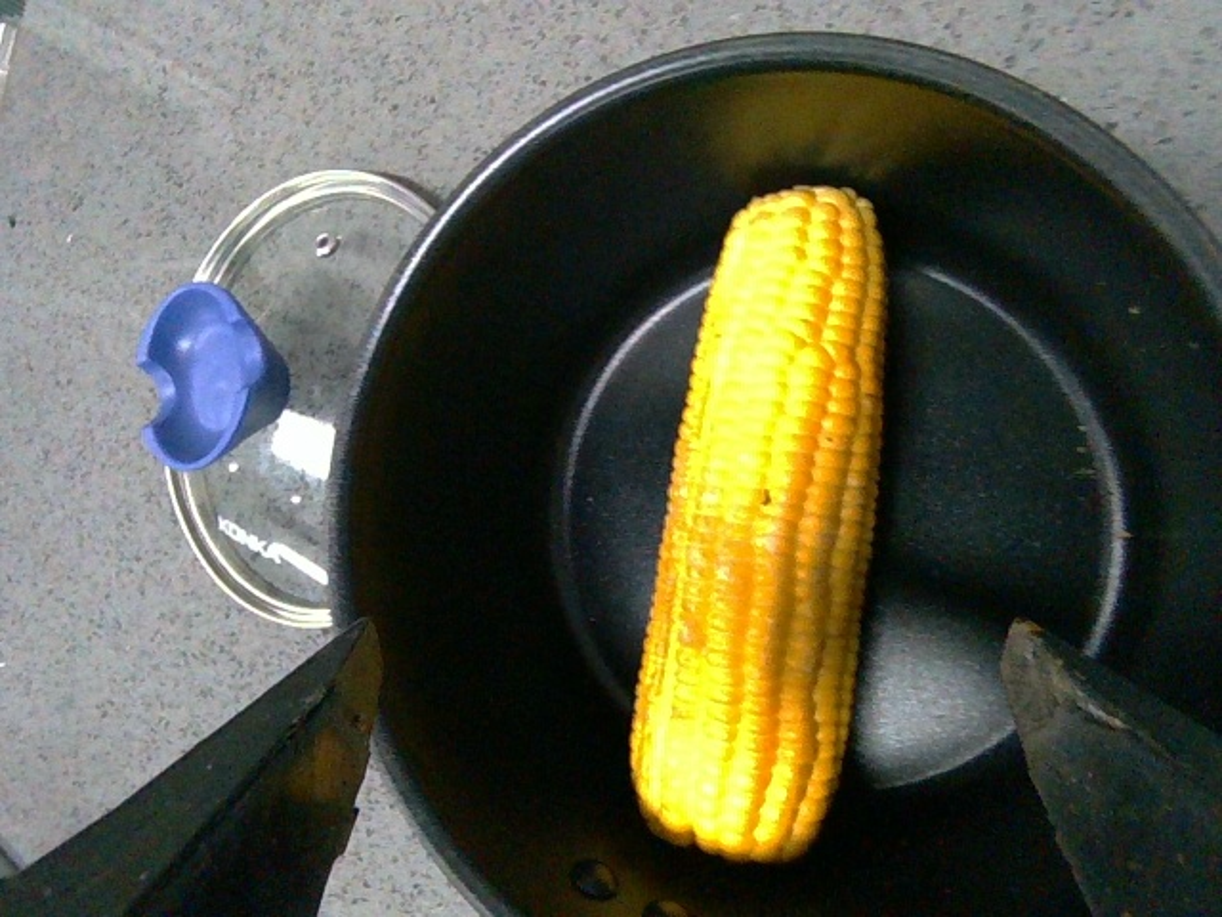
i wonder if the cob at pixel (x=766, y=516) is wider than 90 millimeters No.
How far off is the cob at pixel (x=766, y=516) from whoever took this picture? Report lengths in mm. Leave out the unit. 166
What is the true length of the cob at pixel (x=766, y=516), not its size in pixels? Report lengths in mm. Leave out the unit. 153
